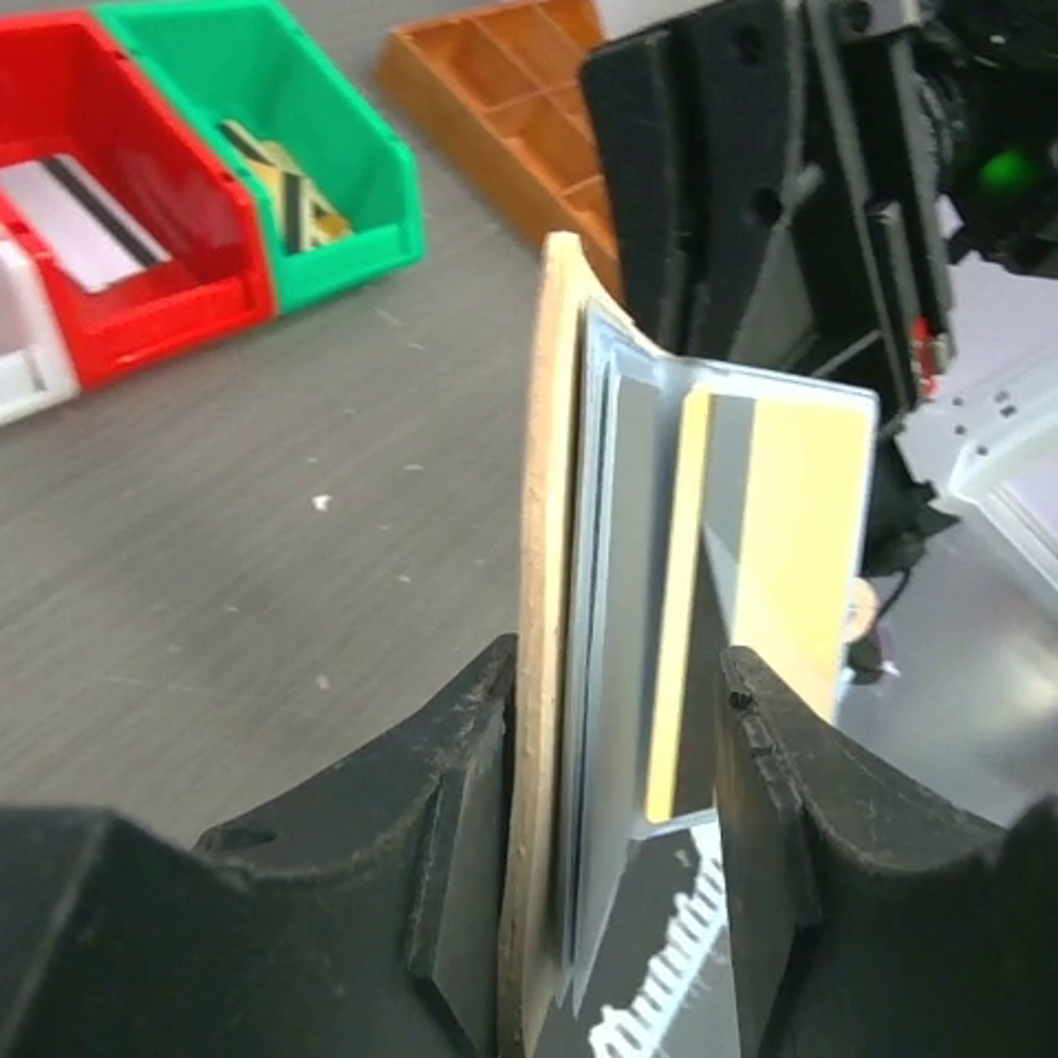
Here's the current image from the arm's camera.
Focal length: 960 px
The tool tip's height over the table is 0.346 metres.
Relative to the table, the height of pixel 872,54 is 0.390 metres.
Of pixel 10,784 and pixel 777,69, pixel 777,69 is higher.
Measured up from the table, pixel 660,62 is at 0.367 metres.
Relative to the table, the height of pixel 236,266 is 0.040 metres.
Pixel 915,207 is 0.374 metres above the table.
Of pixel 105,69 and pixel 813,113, pixel 105,69 is lower.
